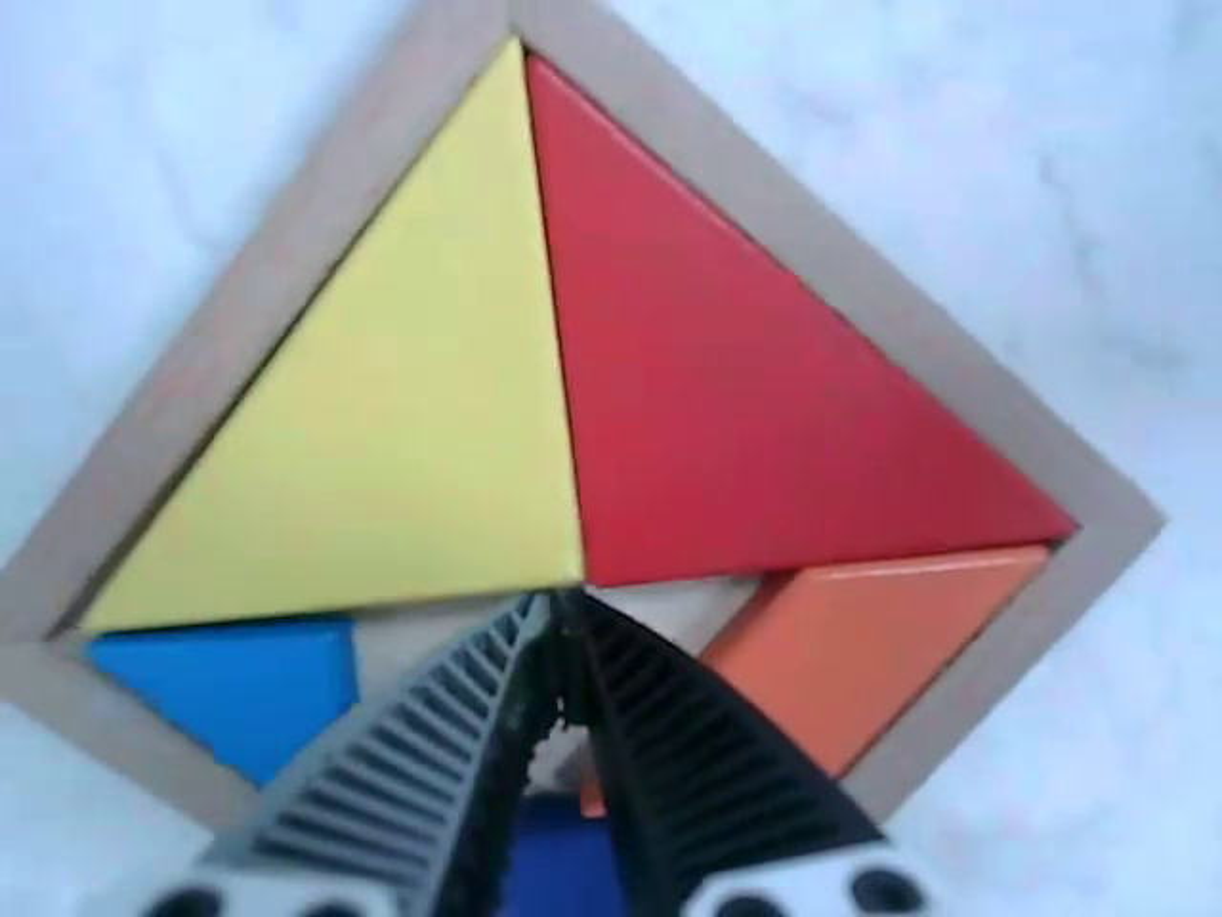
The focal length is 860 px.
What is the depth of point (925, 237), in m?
0.124
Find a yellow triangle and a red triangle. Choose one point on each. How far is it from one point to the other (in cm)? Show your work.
Yellow triangle: at (392, 463), depth ≈ 11.8 cm
Red triangle: at (749, 438), depth ≈ 12.2 cm
Difference across the image ≈ 5.0 cm
Depth difference = 12.2 - 11.8 = 0.4 cm
Straight-line distance = sqrt(difference across the image^2 + depth difference^2) = sqrt(5.0^2 + 0.4^2) = 5.0 cm
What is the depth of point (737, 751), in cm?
9.4
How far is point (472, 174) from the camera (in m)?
0.115
